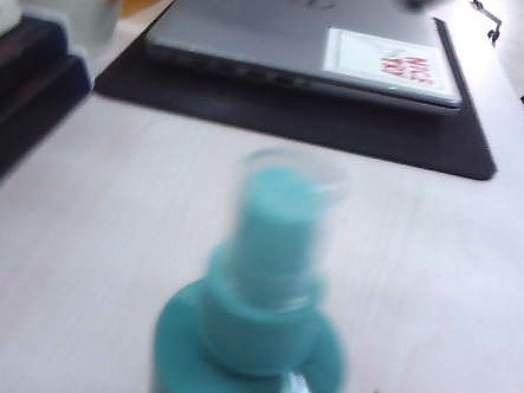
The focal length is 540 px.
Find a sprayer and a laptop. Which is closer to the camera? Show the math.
Sprayer: at (244, 392), depth ≈ 11.4 cm
Laptop: at (303, 24), depth ≈ 44.6 cm
Depths: 11.4 < 44.6
Answer: sprayer
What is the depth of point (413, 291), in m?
0.250
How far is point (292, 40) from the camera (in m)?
0.417
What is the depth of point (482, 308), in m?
0.247
